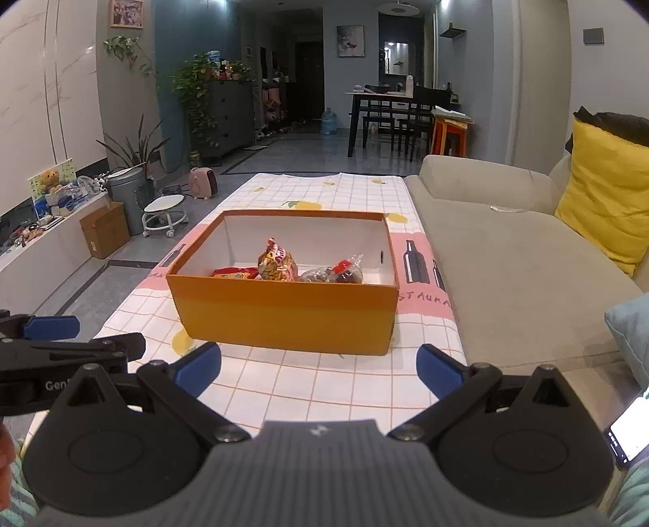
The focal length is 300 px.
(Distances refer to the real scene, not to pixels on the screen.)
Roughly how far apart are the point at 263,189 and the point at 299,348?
73.0 centimetres

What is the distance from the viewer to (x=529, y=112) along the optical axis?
6.093 ft

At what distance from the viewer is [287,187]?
3.295 feet

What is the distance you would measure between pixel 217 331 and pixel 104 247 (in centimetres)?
154.0

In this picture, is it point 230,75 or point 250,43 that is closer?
point 230,75

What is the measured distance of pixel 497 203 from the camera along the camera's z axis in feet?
3.07

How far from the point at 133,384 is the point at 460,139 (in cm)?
295.1

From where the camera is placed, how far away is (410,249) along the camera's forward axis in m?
0.63

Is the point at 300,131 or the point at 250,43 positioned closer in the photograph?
the point at 250,43

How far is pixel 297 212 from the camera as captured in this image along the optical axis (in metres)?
0.53

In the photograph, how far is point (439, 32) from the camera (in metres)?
2.93

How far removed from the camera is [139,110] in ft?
6.38

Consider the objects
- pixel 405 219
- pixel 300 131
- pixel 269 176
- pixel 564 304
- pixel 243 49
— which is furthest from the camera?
pixel 300 131

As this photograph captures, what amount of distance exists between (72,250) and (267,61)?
497.5 centimetres

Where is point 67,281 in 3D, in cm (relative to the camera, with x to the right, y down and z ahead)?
(-142.0, 4.1, 126.9)

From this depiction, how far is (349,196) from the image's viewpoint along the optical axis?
91.2 cm

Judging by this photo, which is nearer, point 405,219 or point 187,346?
point 187,346

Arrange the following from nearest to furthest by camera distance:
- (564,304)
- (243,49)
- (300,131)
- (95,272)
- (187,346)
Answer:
(187,346) < (564,304) < (95,272) < (243,49) < (300,131)

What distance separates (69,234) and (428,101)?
10.896 ft

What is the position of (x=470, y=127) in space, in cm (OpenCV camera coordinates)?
(147.1, -143.6, 247.6)

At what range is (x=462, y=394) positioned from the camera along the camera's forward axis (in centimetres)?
7.1

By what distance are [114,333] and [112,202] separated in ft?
5.09

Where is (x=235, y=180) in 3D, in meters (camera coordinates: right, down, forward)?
(-0.750, -0.828, 2.535)
